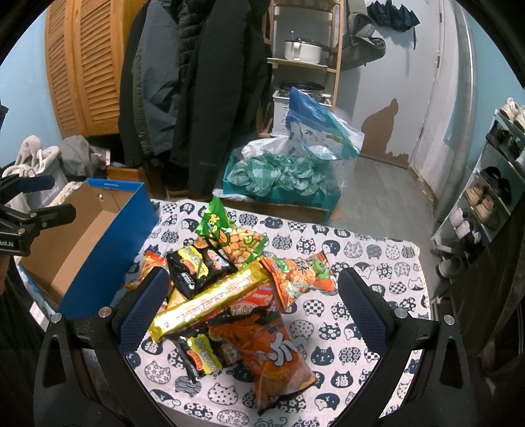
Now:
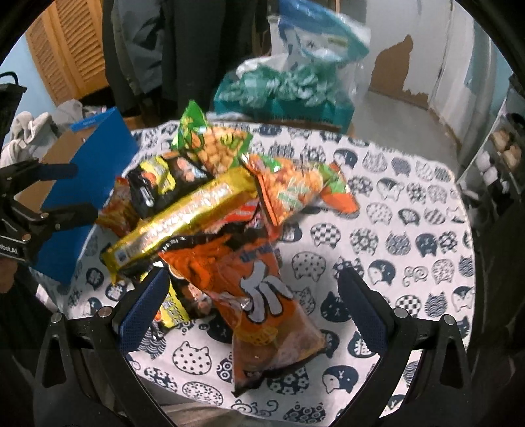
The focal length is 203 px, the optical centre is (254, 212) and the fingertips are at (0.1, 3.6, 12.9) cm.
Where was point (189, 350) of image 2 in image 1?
[220, 389]
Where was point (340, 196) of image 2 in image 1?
[325, 281]
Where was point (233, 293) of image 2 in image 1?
[265, 351]
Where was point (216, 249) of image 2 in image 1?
[251, 325]
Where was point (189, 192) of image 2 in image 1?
[219, 279]
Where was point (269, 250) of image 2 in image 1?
[283, 325]
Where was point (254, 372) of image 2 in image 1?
[274, 396]
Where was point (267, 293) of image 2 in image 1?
[285, 349]
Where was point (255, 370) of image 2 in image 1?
[275, 395]
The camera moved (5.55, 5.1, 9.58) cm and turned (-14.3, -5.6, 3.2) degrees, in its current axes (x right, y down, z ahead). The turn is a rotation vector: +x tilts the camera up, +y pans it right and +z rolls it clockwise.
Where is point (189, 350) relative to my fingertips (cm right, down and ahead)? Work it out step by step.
Match in image 1: (220, 389)
Lens distortion: too large to triangulate
Depth by eye: about 16.9 cm
Right of the camera: about -6.8 cm
Down from the camera: about 14.5 cm
Offset = (right, down, depth) - fingertips = (-6.8, 14.5, 16.9) - (0.1, 3.6, 12.9) = (-6.9, 10.9, 4.0) cm
Between the fingers? no
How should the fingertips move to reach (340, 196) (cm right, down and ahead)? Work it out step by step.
Match in image 1: (325, 281)
Lens distortion: too large to triangulate
Depth by eye: about 24.1 cm
Right of the camera: about 11.0 cm
Down from the camera: about -2.0 cm
Offset = (right, down, depth) - fingertips = (11.0, -2.0, 24.1) - (0.1, 3.6, 12.9) = (10.9, -5.6, 11.2) cm
Between the fingers? no
